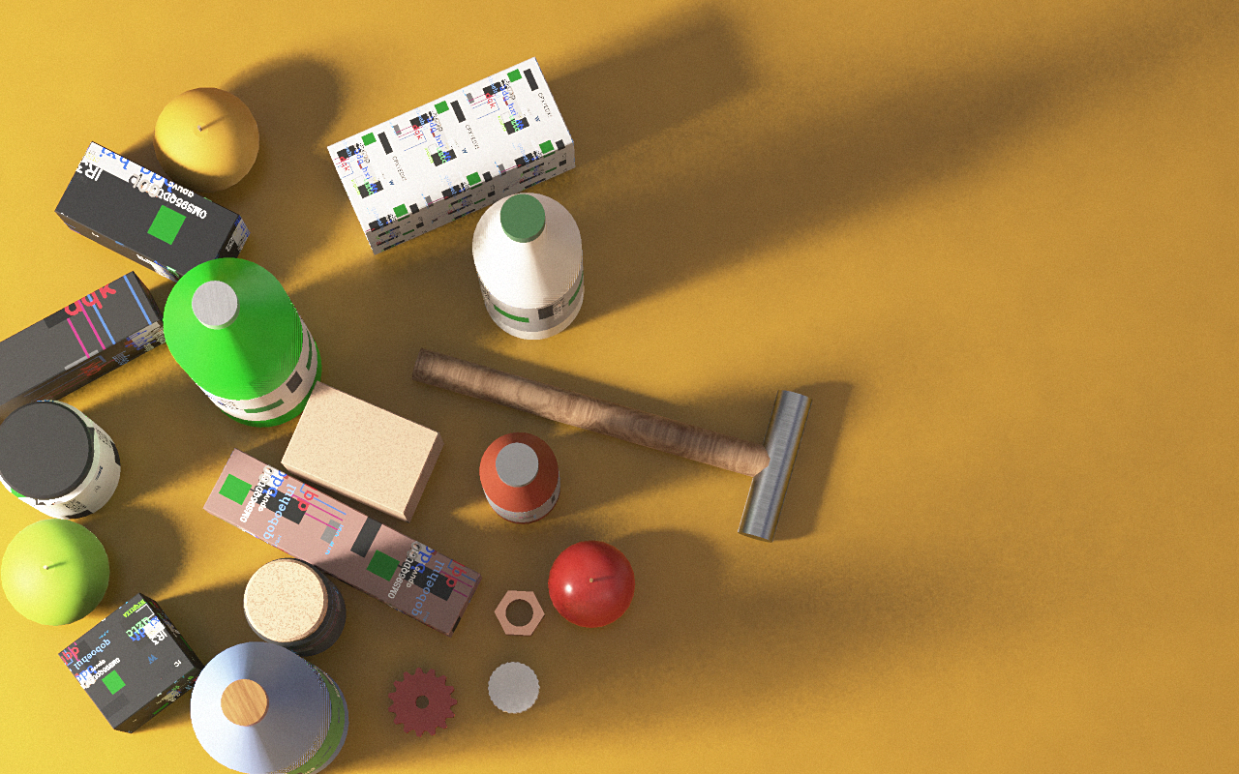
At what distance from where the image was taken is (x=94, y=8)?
2603 mm

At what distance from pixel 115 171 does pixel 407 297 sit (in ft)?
0.775

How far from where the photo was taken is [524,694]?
2.518 metres

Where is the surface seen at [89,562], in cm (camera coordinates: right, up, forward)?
(-38.3, -12.7, 248.5)

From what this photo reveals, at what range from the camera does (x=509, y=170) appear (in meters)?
2.493

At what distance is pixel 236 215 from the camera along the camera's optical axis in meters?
2.504

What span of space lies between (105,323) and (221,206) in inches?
4.71

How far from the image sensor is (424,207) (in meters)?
2.488

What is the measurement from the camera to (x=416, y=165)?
2490 mm

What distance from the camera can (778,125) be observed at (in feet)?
8.501

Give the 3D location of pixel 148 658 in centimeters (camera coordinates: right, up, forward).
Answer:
(-33.5, -19.3, 244.7)

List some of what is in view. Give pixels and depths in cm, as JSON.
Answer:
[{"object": "jar", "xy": [294, 607], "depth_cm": 239.2}]

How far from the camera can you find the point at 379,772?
99.46 inches

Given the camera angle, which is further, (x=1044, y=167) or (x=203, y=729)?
(x=1044, y=167)

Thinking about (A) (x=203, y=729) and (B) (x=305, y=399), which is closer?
(A) (x=203, y=729)

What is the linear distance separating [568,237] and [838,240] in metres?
0.289

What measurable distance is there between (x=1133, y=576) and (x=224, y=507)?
2.204 ft
